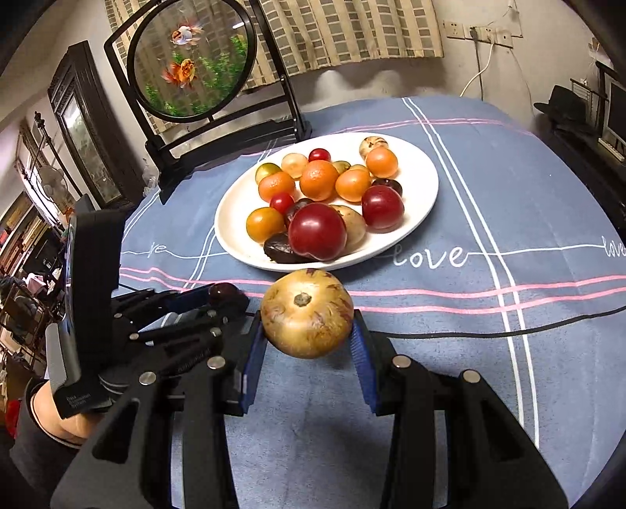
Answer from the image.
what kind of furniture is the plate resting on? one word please table
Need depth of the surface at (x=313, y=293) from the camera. About 112mm.
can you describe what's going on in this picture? a black gripper is holding a round, mottled yellow-brown fruit over a table with a blue cloth. behind it there's a white plate full of orange, red and dark fruits, plus a round ornament with a fish design in a black frame. the room around it has a patterned curtain, wall sockets and some dark furniture.
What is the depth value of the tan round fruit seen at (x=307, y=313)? Estimated at 107mm.
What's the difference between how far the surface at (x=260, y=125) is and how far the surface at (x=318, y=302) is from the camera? It's 310mm deeper.
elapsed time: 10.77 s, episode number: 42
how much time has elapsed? 10.77 s have elapsed.
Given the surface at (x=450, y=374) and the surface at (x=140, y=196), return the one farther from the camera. The surface at (x=140, y=196), it's more distant.
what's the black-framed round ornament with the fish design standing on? the cloth-covered table
